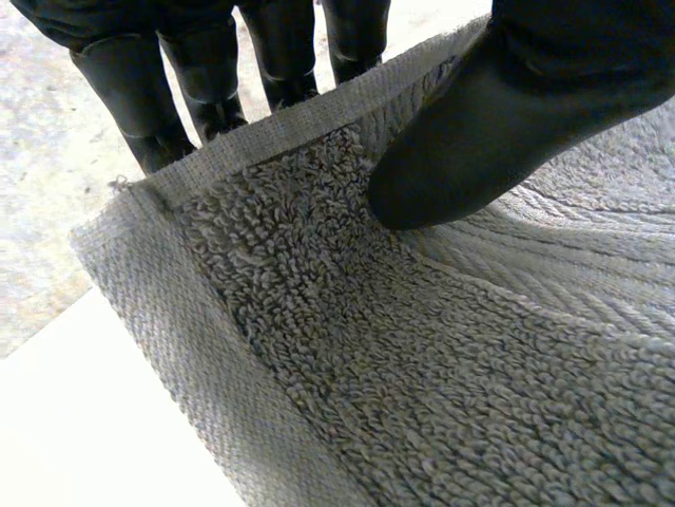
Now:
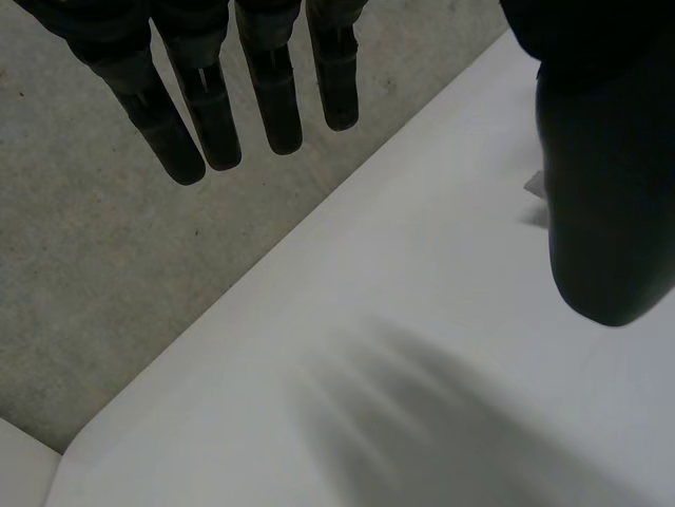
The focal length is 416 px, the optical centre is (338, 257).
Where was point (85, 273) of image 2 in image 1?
out of view
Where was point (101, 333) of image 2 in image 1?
out of view
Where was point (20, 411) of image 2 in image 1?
out of view
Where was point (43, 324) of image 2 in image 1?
out of view
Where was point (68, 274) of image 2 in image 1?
out of view
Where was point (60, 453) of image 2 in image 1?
out of view
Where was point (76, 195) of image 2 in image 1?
out of view
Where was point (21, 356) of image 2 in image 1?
out of view
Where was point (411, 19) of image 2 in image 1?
out of view
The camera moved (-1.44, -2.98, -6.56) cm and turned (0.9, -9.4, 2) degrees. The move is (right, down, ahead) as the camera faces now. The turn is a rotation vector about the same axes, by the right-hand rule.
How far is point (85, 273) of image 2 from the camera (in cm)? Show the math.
Match in image 1: out of view, so can't triangulate
Depth ≈ 57.9 cm
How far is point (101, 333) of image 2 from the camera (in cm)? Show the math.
Match in image 1: out of view, so can't triangulate
Depth ≈ 60.0 cm
